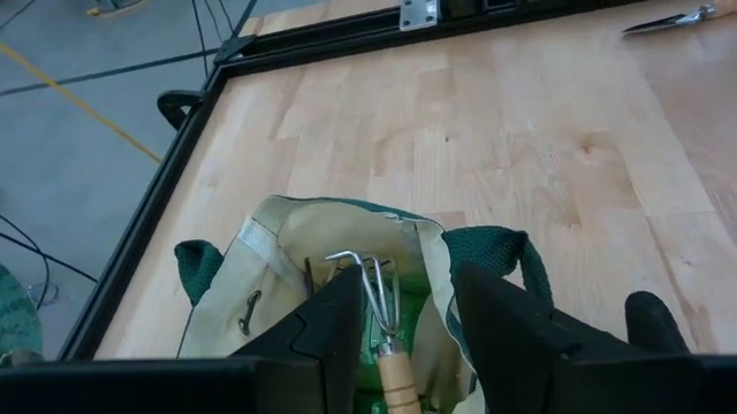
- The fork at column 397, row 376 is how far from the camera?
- Close to 18.5 centimeters.
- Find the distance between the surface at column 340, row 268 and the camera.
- Its depth is about 23.7 centimeters.
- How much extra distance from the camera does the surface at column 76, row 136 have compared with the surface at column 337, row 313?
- by 240.7 centimeters
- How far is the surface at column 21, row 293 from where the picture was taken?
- Depth: 17.2 centimeters.
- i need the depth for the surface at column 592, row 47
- The depth is 41.8 centimeters.
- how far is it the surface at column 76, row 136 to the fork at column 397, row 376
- Best guess: 309.7 centimeters.
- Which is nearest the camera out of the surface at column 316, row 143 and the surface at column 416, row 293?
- The surface at column 416, row 293, by the look of it.
